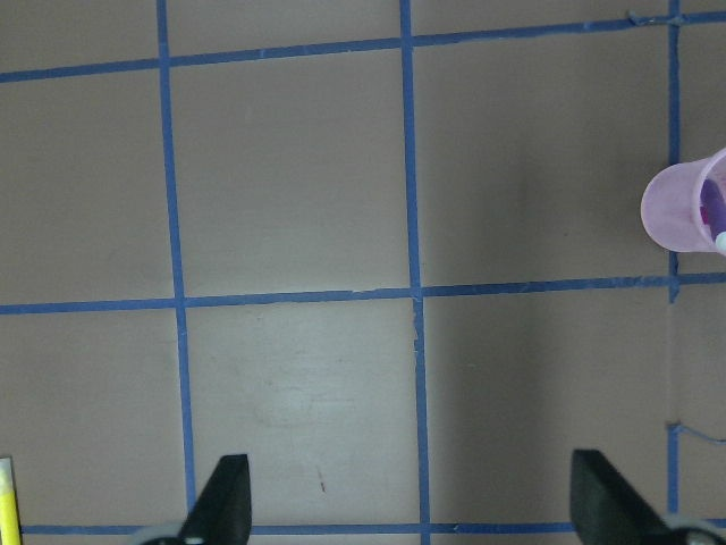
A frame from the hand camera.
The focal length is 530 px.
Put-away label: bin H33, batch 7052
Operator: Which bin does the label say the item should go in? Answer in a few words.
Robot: Bin H33
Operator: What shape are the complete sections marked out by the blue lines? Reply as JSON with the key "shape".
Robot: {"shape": "rectangle"}
Operator: Calculate the distance from the spot at <8, 393> to the spot at <352, 334>. Report lengths in cm. Digits only.
Robot: 37.6
Operator: Say the depth of the cup seen at <675, 216>. Report lengths in cm. Digits only.
Robot: 43.1
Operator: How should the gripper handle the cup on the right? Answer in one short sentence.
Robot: Grip it gently by its sides so it isn't crushed and nothing inside spills.
Operator: Work out how far the spot at <708, 135> is from the cup seen at <675, 216>. Report lengths in cm. Digits only.
Robot: 11.5
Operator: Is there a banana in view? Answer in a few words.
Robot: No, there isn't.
